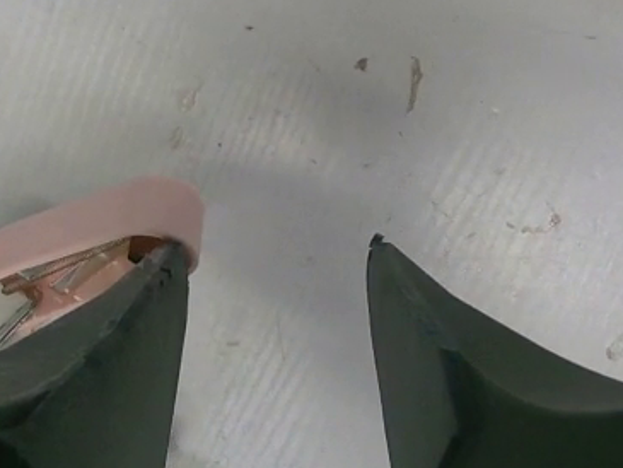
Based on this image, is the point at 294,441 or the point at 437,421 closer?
the point at 437,421

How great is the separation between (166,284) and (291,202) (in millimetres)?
86

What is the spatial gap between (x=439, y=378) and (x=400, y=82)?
0.409ft

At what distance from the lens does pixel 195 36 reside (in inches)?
7.71

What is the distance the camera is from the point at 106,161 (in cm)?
20.4

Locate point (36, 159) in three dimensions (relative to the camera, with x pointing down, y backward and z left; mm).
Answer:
(-23, -205, 87)

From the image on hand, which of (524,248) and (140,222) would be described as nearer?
(140,222)

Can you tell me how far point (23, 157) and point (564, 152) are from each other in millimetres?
165

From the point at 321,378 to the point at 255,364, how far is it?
0.83 inches

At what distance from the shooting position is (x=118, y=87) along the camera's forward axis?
20.0 centimetres

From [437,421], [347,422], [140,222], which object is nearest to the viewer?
[437,421]

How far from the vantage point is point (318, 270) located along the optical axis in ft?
0.67

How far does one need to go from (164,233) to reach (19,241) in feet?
0.12

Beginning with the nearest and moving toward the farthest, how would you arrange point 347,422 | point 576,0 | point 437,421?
point 437,421
point 576,0
point 347,422

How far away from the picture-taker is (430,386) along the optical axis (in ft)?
0.30

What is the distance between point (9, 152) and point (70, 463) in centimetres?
16.2

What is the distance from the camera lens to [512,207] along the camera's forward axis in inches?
7.77

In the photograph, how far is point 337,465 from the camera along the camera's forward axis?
0.21m

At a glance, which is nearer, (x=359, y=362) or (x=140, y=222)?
(x=140, y=222)

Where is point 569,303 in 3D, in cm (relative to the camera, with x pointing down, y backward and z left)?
(2.0, -20.1, -7.6)

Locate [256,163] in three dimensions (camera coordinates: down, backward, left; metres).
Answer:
(-0.022, -0.200, 0.017)

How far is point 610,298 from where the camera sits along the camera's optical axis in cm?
20.0

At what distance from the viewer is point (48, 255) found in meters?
0.15
